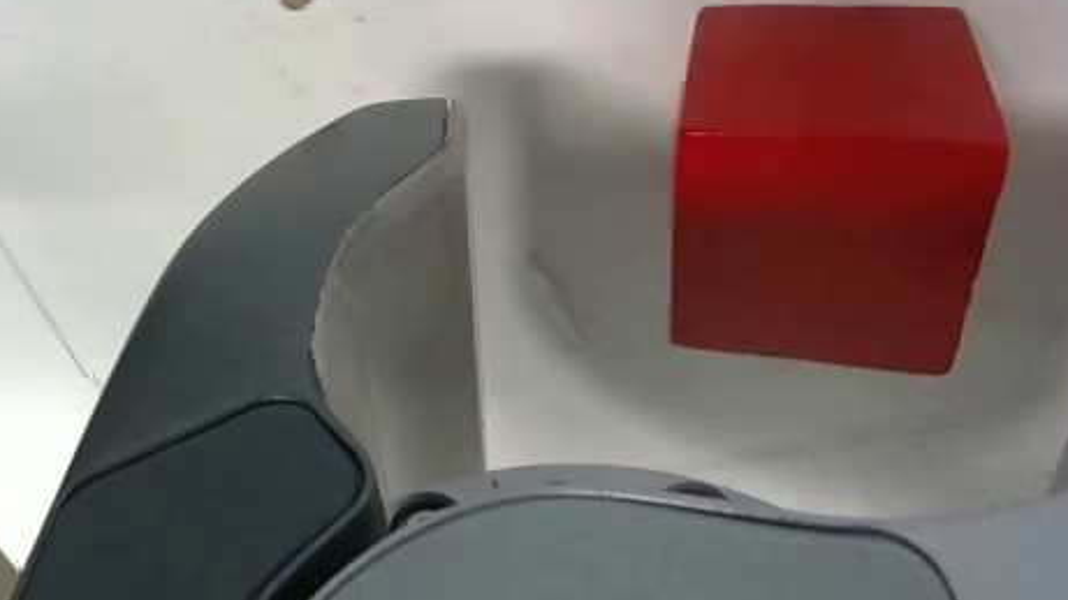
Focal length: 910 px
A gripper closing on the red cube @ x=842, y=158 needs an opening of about 39 mm.
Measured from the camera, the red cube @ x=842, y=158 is 115 mm away.
